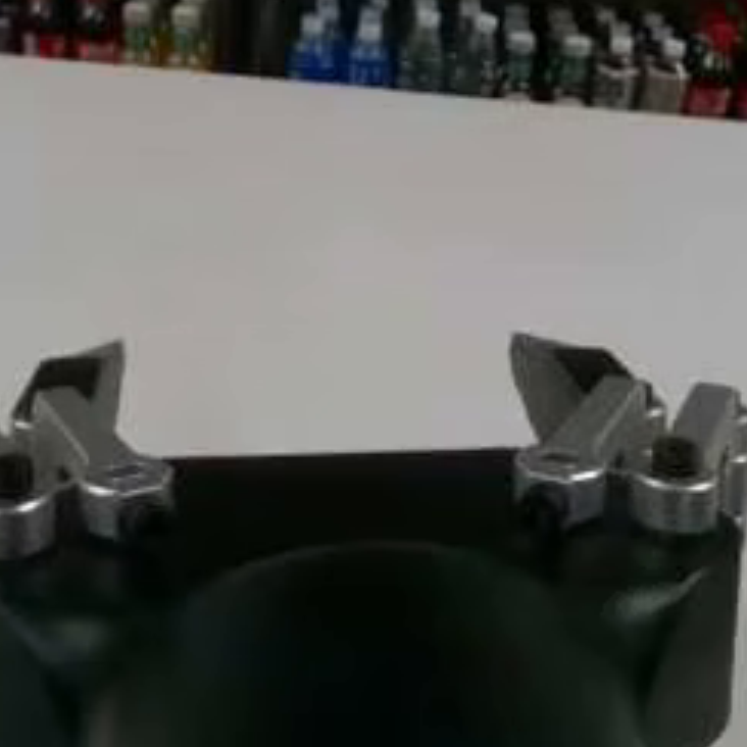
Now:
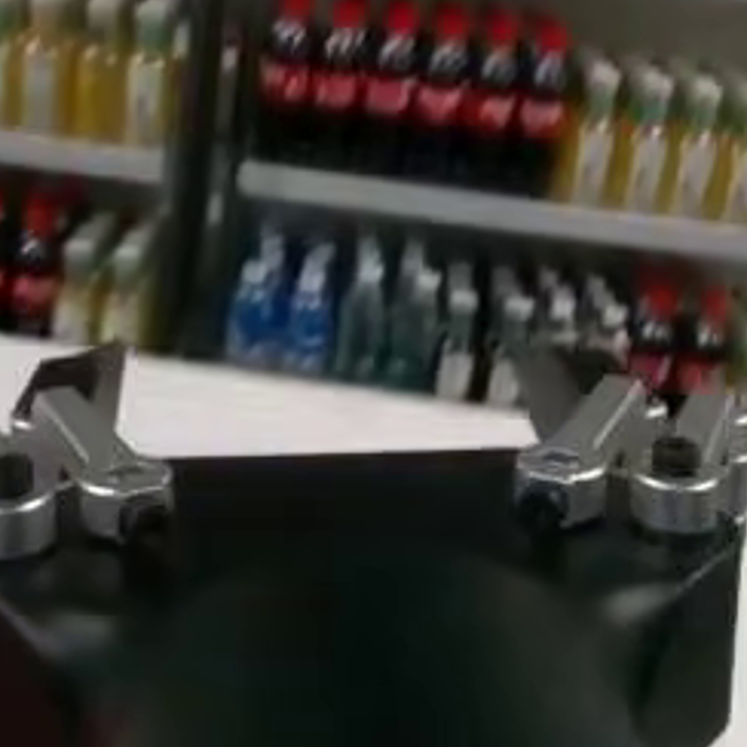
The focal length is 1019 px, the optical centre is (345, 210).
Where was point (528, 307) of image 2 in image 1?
[586, 45]
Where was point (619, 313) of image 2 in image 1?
[679, 46]
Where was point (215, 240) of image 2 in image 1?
out of view
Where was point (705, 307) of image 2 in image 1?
out of view
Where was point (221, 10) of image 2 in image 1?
out of view
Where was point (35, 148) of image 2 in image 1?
out of view
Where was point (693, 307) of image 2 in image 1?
out of view
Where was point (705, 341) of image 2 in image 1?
out of view
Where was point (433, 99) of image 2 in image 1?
out of view
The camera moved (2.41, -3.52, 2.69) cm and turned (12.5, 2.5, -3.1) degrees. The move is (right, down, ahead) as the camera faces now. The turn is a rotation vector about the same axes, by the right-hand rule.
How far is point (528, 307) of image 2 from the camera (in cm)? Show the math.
Same point in image 1: (586, 45)
Lens distortion: small
Without the rotation = (586, 45) rotated by (-12.5, -2.5, 3.1) degrees = (540, 281)
Shift in y = 281 - 307 = -26 px
Pixels from centre = 281 - 210 = 71 px
Depth = (focal length * move down - pixels from centre * move ahead) / shift = (1019 * (-3.52) - 71 * 2.69) / (-26) = (-3586.88 - 190.99) / (-26) = -3777.87 / (-26) = 145.3 cm
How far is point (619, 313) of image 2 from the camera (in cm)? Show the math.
Same point in image 1: (679, 46)
Lens distortion: small
Without the rotation = (679, 46) rotated by (-12.5, -2.5, 3.1) degrees = (630, 287)
Shift in y = 287 - 313 = -26 px
Pixels from centre = 287 - 210 = 77 px
Depth = (focal length * move down - pixels from centre * move ahead) / shift = (1019 * (-3.52) - 77 * 2.69) / (-26) = (-3586.88 - 207.13) / (-26) = -3794.01 / (-26) = 145.9 cm
